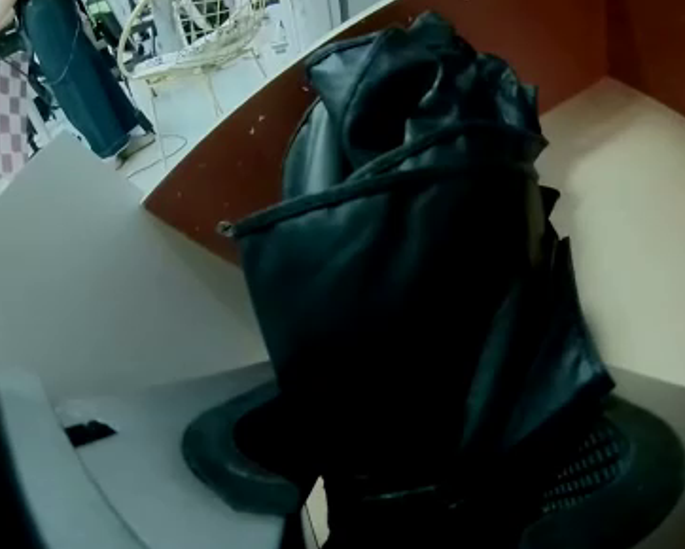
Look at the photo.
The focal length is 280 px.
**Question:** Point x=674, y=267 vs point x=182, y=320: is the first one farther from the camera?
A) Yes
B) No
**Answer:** B) No

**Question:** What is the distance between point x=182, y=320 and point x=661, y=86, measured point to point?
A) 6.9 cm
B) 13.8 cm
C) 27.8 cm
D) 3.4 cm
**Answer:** C) 27.8 cm

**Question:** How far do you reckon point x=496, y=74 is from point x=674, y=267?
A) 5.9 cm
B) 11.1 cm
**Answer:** B) 11.1 cm

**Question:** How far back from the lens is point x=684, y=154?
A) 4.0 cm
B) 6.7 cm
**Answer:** B) 6.7 cm

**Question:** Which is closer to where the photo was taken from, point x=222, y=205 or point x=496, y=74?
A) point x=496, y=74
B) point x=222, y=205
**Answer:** A) point x=496, y=74

